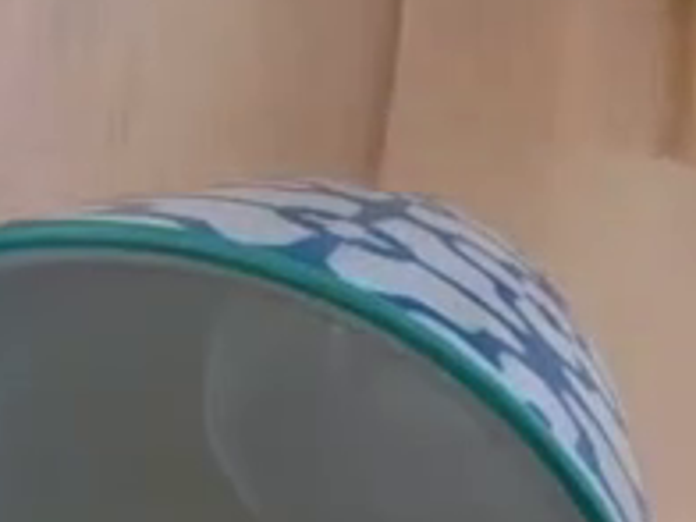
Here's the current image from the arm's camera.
1. Give the 3D distance separating pixel x=541, y=200 and pixel x=690, y=328.
A) 28.1 cm
B) 15.8 cm
C) 4.9 cm
D) 8.8 cm
C
2. Give me the range from the camera to pixel x=690, y=328.
A) 10.4 cm
B) 6.3 cm
C) 28.1 cm
D) 17.1 cm
C
3. What is the depth value of pixel x=456, y=140?
A) 18.7 cm
B) 27.9 cm
B
4. Could you check if pixel x=626, y=101 is closer to the camera than 50 cm?
A) Yes
B) No
A
5. Report the depth value at pixel x=626, y=388.
A) 44.8 cm
B) 27.0 cm
B
6. Between pixel x=456, y=140 and pixel x=264, y=161, how far is it?
A) 2.4 cm
B) 4.6 cm
B
7. What depth would a depth sensor at the camera report for pixel x=264, y=161?
A) 18.7 cm
B) 26.6 cm
B
